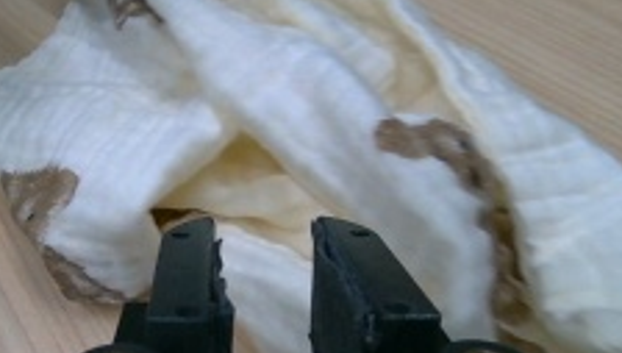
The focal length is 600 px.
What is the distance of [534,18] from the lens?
0.224m

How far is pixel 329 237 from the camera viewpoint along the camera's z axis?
0.094 metres

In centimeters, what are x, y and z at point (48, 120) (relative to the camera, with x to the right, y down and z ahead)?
(-7.8, -1.7, 17.0)

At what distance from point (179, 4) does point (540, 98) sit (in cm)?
11.3

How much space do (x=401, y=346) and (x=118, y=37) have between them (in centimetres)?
15.3

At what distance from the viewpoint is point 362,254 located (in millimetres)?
89

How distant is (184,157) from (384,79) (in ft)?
0.206

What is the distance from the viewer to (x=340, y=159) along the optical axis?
126 mm

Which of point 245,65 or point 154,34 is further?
point 154,34

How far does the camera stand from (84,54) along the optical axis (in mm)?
191

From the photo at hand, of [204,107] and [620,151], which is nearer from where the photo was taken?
[204,107]

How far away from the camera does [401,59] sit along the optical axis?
181 mm

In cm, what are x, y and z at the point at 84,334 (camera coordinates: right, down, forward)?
(-6.2, 4.3, 15.6)

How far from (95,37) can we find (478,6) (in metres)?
0.133

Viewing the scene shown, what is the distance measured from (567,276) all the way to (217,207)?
0.275 ft

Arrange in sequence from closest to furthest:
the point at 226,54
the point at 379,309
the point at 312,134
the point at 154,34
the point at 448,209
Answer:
the point at 379,309 < the point at 448,209 < the point at 312,134 < the point at 226,54 < the point at 154,34

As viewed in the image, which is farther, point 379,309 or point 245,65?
point 245,65

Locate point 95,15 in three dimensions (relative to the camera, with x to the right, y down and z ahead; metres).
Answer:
(-0.072, -0.054, 0.198)

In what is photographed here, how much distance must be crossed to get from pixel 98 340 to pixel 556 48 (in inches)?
6.72

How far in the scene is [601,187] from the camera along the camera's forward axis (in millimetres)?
135

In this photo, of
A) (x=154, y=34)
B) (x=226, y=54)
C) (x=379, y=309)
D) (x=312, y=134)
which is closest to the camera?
(x=379, y=309)

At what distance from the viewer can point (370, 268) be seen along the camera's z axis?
0.084 meters

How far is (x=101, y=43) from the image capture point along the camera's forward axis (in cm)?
19.3
